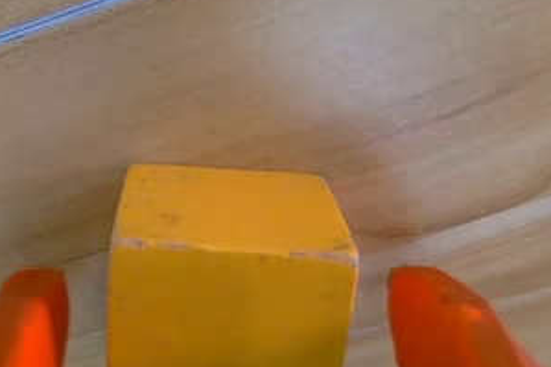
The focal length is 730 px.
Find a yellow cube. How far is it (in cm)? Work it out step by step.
Pixel: (231, 292)
Edge pixels: (109, 300), (350, 312)
Size in pixels = √((350 - 109)² + (312 - 300)²) = 241 px
True size ≈ 3.9 cm
Depth = focal length × true size / size in pixels = 730 × 3.9 / 241 = 11.8 cm
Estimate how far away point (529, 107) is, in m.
0.143
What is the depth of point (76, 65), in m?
0.139
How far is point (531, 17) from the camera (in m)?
0.135
